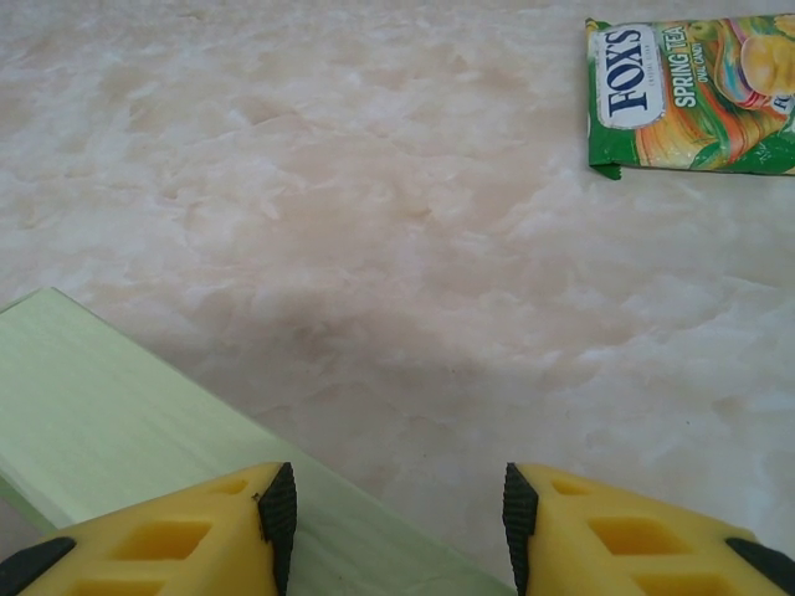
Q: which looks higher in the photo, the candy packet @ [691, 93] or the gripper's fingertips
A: The candy packet @ [691, 93]
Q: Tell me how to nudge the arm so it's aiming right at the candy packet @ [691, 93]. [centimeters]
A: Right 16.0 centimeters, up 6.1 centimeters
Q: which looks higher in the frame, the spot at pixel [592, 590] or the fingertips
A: The fingertips
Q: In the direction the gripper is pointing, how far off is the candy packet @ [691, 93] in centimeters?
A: 21.7 centimeters
